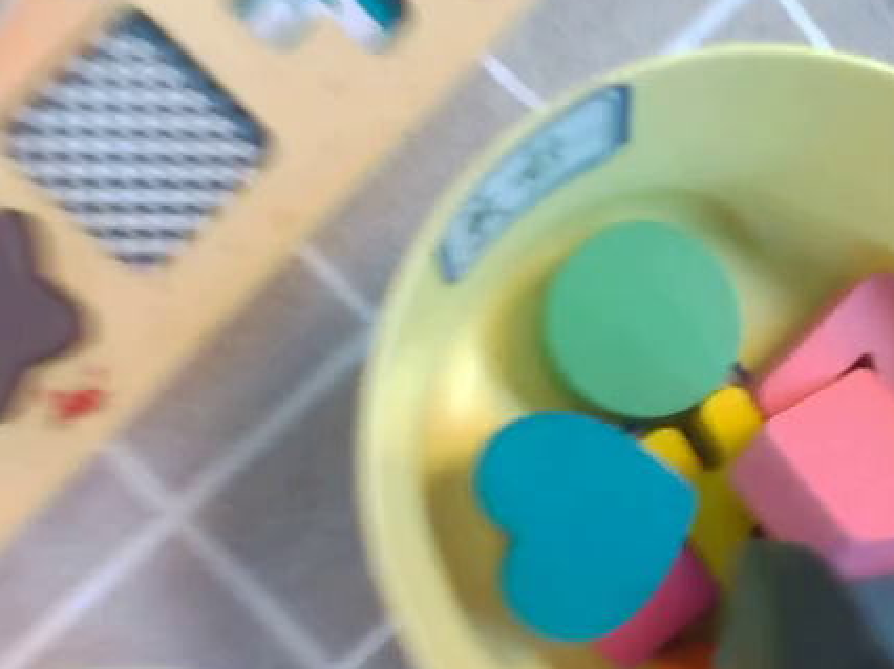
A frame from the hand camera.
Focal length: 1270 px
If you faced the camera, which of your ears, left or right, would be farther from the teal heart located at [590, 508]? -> right
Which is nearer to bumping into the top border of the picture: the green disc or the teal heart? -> the green disc
